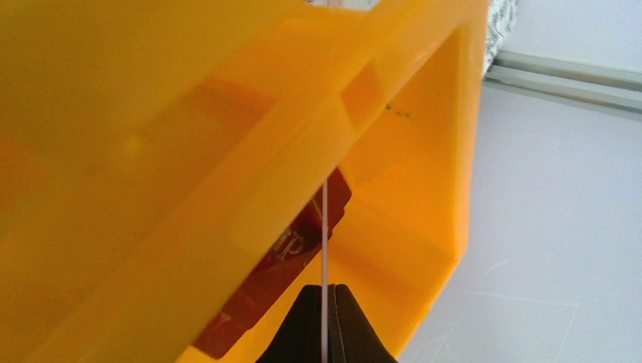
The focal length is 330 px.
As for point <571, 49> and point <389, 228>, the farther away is point <571, 49>.
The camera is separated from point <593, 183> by 11.6 inches.
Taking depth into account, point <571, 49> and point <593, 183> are 5.1 inches apart.
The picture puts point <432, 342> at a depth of 12.1 inches.
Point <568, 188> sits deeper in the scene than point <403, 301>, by 7.2 inches.
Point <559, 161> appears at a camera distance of 12.4 inches.
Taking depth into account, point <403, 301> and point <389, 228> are 1.1 inches apart.
